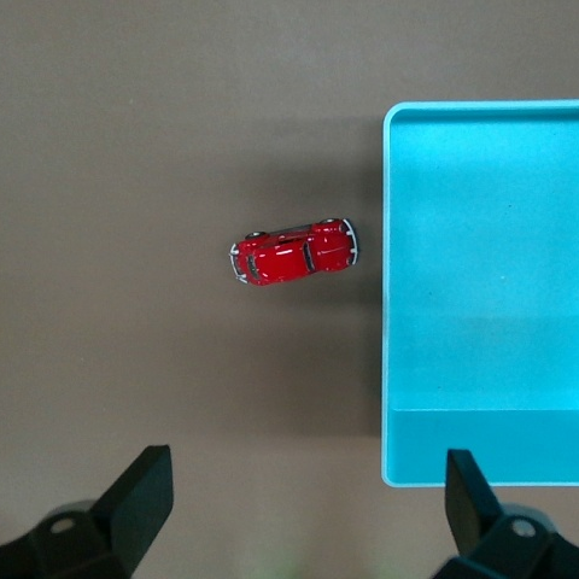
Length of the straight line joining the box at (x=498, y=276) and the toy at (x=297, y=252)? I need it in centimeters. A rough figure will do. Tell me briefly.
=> I get 19 centimetres.
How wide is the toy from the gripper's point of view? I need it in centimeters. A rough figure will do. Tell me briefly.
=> Maybe 5 centimetres.
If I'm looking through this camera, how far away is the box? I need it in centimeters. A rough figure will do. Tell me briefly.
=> The depth is 44 centimetres.
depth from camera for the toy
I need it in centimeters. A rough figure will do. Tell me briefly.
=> It's roughly 40 centimetres from the lens.
